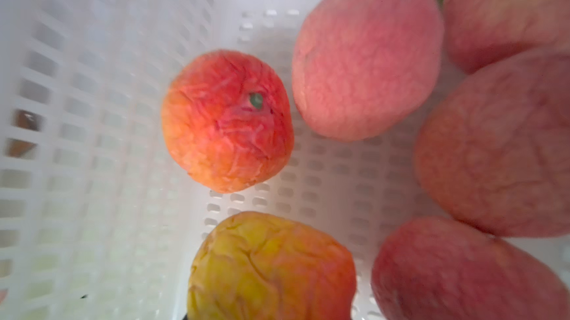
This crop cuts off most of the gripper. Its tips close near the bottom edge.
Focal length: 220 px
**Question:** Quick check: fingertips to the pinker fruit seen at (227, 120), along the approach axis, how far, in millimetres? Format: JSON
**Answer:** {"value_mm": 30}

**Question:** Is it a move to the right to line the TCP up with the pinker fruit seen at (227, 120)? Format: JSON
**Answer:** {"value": false}

